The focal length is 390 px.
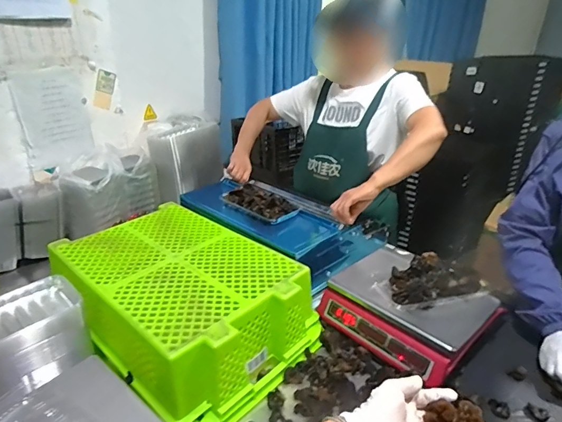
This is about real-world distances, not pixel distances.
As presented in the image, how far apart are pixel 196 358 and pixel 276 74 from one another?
6.169 feet

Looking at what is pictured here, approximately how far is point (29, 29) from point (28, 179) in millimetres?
421

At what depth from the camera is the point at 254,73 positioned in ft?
7.10

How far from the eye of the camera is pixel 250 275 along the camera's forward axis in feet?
2.67

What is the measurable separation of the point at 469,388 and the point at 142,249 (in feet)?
2.39

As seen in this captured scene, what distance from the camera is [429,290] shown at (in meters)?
0.83

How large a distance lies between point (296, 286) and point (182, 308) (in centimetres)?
22.7

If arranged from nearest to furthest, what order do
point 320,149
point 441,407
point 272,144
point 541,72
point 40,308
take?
1. point 441,407
2. point 40,308
3. point 320,149
4. point 272,144
5. point 541,72

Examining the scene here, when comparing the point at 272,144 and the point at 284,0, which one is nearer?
the point at 272,144

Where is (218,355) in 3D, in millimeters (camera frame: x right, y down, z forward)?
(-103, 238, 636)

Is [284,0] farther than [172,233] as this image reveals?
Yes

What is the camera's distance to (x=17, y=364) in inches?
25.16

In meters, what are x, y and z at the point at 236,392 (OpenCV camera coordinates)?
(-0.079, 0.321, 0.688)

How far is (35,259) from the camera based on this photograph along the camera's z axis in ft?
3.51

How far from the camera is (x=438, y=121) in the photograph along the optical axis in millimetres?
1072

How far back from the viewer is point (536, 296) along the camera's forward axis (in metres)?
0.88

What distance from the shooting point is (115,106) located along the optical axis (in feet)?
4.15

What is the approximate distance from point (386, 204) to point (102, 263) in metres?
0.92

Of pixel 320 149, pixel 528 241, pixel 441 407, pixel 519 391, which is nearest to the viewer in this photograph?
pixel 441 407

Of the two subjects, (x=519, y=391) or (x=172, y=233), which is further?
(x=172, y=233)

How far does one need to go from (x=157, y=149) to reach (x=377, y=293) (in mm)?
810

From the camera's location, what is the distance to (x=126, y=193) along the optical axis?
1.19 meters

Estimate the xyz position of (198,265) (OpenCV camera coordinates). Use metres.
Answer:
(-0.180, 0.118, 0.838)
